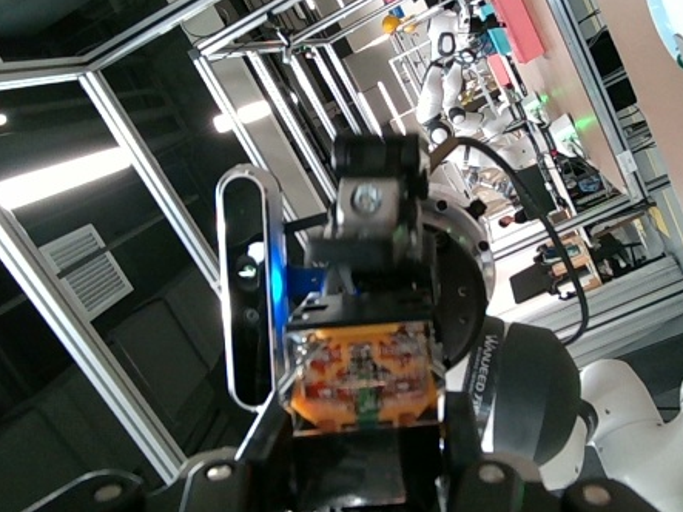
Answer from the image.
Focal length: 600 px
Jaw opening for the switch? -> approx. 0.9 inches
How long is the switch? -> approx. 1.2 inches
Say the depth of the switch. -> approx. 5.3 inches
